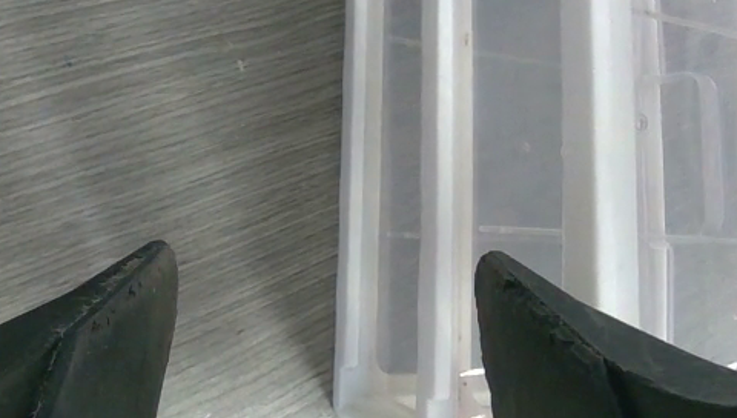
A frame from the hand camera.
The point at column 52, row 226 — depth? About 223 millimeters.
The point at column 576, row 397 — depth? About 89 millimeters.
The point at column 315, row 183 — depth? About 265 millimeters.
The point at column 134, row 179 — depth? About 235 millimeters.
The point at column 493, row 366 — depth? About 133 millimeters.
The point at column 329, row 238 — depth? About 266 millimeters.
